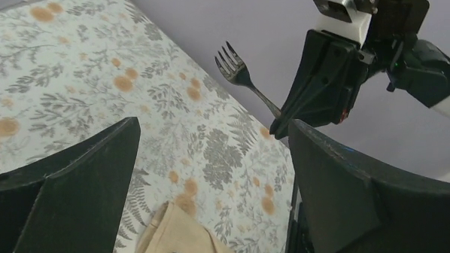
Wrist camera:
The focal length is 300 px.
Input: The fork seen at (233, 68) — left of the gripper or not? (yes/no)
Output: No
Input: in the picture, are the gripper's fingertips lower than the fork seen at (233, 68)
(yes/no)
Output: Yes
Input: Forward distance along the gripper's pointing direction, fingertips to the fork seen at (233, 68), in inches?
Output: 4.2 in
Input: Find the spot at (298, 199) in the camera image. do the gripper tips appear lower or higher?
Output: Higher
